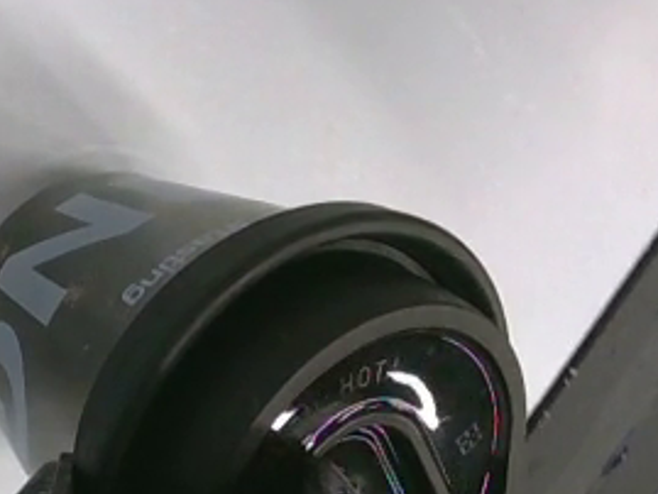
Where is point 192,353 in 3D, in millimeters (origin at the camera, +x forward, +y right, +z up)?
(132, -19, -15)

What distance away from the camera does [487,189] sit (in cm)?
31.8

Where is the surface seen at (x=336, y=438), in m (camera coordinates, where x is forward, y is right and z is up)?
(0.141, 0.001, -0.028)

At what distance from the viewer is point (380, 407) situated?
14.7 centimetres

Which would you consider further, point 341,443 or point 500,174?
point 500,174

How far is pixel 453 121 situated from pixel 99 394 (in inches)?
7.52

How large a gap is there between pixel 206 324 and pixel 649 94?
269 mm

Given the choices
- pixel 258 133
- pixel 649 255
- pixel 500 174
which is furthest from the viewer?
pixel 649 255

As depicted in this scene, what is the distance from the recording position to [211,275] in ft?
0.440

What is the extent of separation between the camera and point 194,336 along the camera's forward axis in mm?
130

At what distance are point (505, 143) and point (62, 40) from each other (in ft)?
0.513

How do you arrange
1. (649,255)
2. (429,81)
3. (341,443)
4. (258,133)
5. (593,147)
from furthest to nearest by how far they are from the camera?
(649,255), (593,147), (429,81), (258,133), (341,443)

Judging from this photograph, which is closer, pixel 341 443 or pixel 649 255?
pixel 341 443

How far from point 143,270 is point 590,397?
0.287m

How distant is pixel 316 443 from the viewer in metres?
0.138

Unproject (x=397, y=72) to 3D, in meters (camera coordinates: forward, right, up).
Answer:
(0.277, 0.018, 0.048)

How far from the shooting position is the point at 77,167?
0.219m

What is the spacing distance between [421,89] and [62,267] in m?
0.145

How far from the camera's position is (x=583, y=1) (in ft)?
1.051

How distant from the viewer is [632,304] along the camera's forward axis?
0.396m

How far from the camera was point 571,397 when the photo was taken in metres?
0.388

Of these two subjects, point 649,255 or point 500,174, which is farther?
point 649,255

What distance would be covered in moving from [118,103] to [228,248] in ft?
0.315
